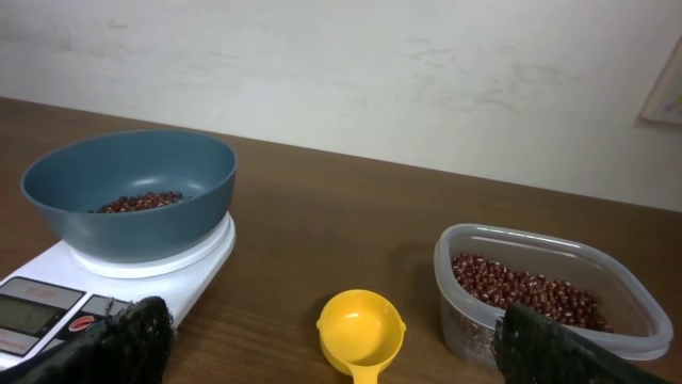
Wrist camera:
in-plane offset from the tool axis to the yellow scoop: Right 0.02 m, then down 0.16 m.
the bowl near <135, 163> lateral side vs the fingertips: Left.
end effector to the white scale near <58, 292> axial: 0.14 m.
the white scale side relative to gripper (left/right): Left.
forward reach from the jaw tips to the bowl near <135, 163>: 0.28 m.
